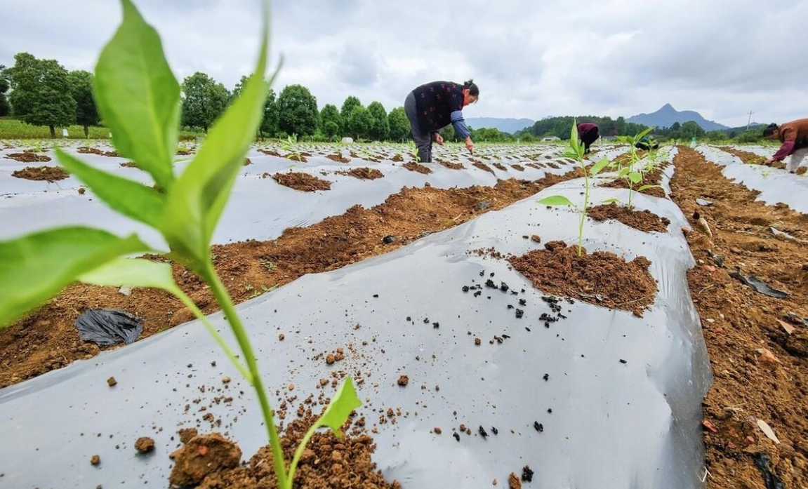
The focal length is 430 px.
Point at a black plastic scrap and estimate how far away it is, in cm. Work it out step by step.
Position in the image: (108, 327)
Edges: (74, 323), (142, 328)
Size in pixels = √((142 − 74)² + (328 − 323)²) = 68 px
True size ≈ 22.2 cm
Depth = focal length × true size / size in pixels = 430 × 22.2 / 68 = 140.4 cm
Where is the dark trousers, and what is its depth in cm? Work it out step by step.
Position in the image: (418, 130)
Edges: (407, 95), (428, 162)
Size in pixels = √((428 − 407)² + (162 − 95)²) = 70 px
True size ≈ 72.1 cm
Depth = focal length × true size / size in pixels = 430 × 72.1 / 70 = 442.9 cm
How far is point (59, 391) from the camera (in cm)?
93.2
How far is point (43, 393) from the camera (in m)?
0.931
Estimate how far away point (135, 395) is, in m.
0.936
